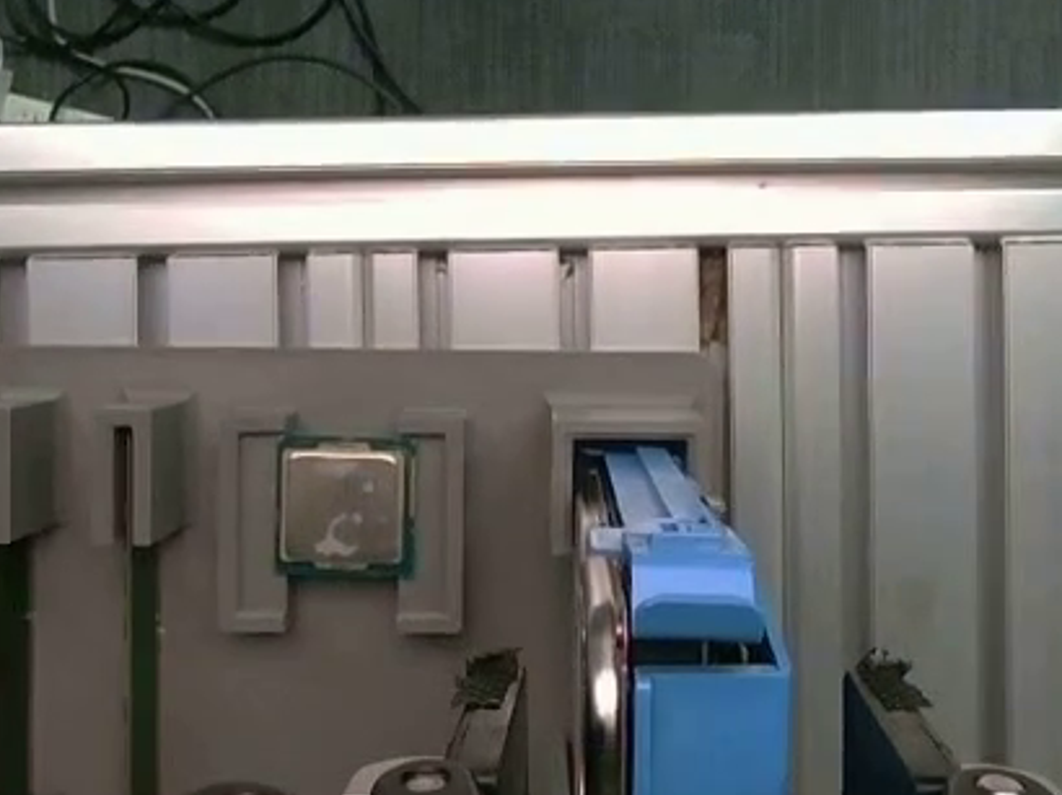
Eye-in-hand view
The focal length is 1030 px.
**Question:** Measure the width of the processor chip at 345,508 from the image.
Options: 6 cm | 3 cm
**Answer:** 3 cm

**Question:** Need to know the nearer one: the grey holder plate at 102,413 or the disk at 692,713.
Options: the grey holder plate | the disk
**Answer:** the disk

**Question:** what is distance of the processor chip at 345,508 to the camera
Options: 58 cm | 27 cm | 126 cm | 270 cm
**Answer:** 27 cm

